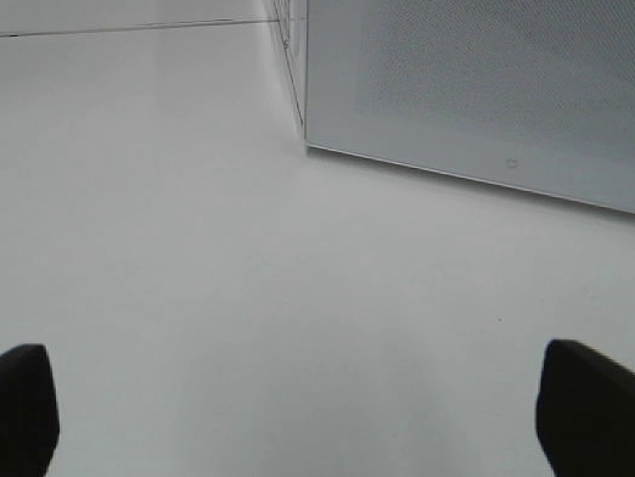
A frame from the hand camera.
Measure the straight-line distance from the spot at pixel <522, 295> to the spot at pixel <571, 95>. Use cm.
Somewhere around 14.6 cm.
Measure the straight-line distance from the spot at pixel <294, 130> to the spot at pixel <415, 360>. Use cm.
Somewhere around 25.7 cm.
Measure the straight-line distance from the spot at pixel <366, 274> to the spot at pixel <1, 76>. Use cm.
Somewhere around 43.8 cm.
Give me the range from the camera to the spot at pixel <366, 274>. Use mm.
The camera is 462 mm from the spot at pixel <366, 274>.
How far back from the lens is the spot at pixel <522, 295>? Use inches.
About 17.8 in from the camera.
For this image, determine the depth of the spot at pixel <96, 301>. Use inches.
That's 17.3 in.
